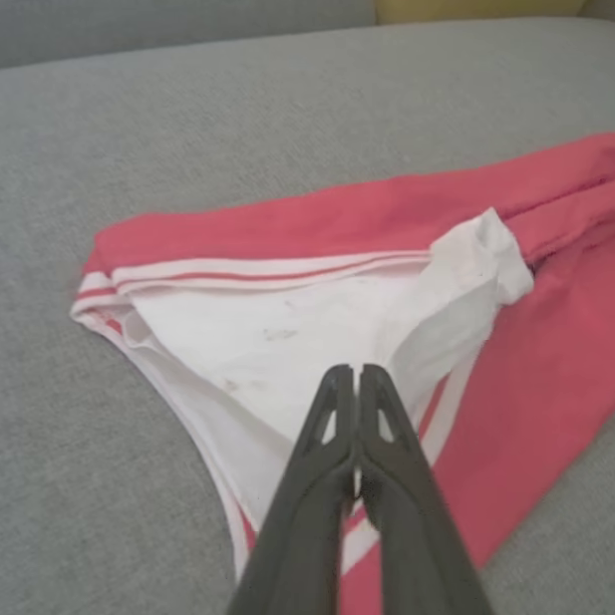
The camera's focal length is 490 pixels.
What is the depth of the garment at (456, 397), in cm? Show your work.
True size ~ 17.2 cm
Endpoints: (418, 175), (485, 559)
Size in pixels = sqrt((485 - 418)**2 + (559 - 175)**2) = 390 px
Distance = focal length * true size / size in pixels = 490 * 17.2 / 390 = 21.6 cm
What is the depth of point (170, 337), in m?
0.173
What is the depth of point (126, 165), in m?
0.228
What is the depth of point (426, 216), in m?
0.231
